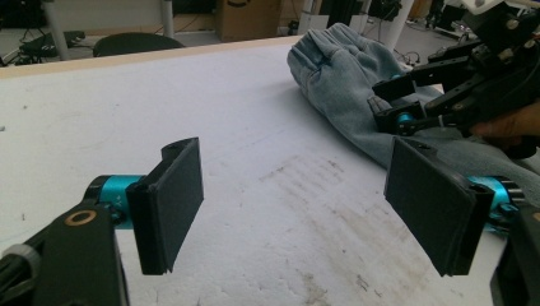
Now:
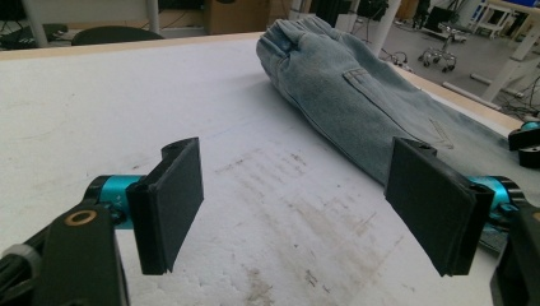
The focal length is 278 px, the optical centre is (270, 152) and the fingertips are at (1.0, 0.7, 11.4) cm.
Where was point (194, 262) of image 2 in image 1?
[251, 266]
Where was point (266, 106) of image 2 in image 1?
[298, 113]
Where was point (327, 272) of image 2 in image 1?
[377, 277]
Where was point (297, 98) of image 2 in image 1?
[326, 112]
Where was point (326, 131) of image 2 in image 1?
[356, 141]
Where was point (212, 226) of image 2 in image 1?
[263, 232]
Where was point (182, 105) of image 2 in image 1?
[219, 113]
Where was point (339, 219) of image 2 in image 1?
[382, 225]
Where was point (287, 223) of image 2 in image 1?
[333, 229]
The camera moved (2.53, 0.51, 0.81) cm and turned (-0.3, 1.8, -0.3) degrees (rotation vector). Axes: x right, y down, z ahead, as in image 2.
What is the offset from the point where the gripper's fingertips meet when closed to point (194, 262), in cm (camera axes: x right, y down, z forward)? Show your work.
Match in image 1: (251, 266)
Lens distortion: small
Corrected for the turn = (251, 266) rotated by (0.3, -1.8, 0.3) degrees = (242, 264)
Disparity in x = 242 − 194 = 48 px
Pixels from centre = 242 − 270 = -28 px
Depth = (focal length × move right − pixels from centre × move ahead) / disparity = (278 × 2.53 − (-28) × 0.81) / 48 = (703.34 − (-22.68)) / 48 = 726.02 / 48 = 15.1 cm
Right of the camera = (x − centre x) × depth / focal length = (194 − 270) × 15.1 / 278 = -4.1 cm
Down from the camera = (y − centre y) × depth / focal length = (262 − 152) × 15.1 / 278 = 6.0 cm
Offset = (right, down, depth) − fingertips = (-4.1, 6.0, 15.1) − (1.0, 0.7, 11.4) = (-5.1, 5.3, 3.7) cm
Would the fingertips close on that exact spot? no
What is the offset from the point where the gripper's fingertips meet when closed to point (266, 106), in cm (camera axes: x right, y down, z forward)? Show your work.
Match in image 1: (298, 113)
Lens distortion: small
Corrected for the turn = (298, 113) rotated by (0.3, -1.8, 0.3) degrees = (289, 112)
Disparity in x = 289 − 266 = 23 px
Pixels from centre = 289 − 270 = 19 px
Depth = (focal length × move right − pixels from centre × move ahead) / disparity = (278 × 2.53 − 19 × 0.81) / 23 = (703.34 − 15.39) / 23 = 687.95 / 23 = 29.9 cm
Right of the camera = (x − centre x) × depth / focal length = (266 − 270) × 29.9 / 278 = -0.4 cm
Down from the camera = (y − centre y) × depth / focal length = (106 − 152) × 29.9 / 278 = -4.9 cm
Offset = (right, down, depth) − fingertips = (-0.4, -4.9, 29.9) − (1.0, 0.7, 11.4) = (-1.4, -5.6, 18.5) cm
Would the fingertips close on that exact spot? no
